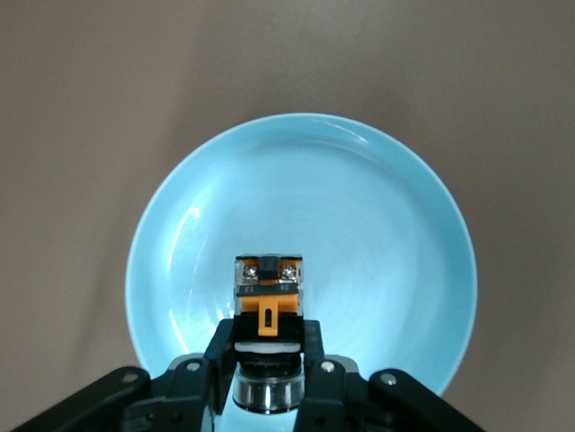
Give me the direct distance from the spot at pixel x=384, y=311 to the switch near x=269, y=290.

3.4 inches

Is it the switch near x=269, y=290 or the spot at pixel x=466, y=326 that's closer to the camera?

the switch near x=269, y=290

Is the spot at pixel x=415, y=304 nearer than 10 inches to the camera or not? Write 1 for yes and 0 for no.

1

So how far away from us is the spot at pixel x=34, y=55 in this picture?

7.6 inches

Estimate the camera's range to the spot at pixel x=256, y=111.

7.9 inches

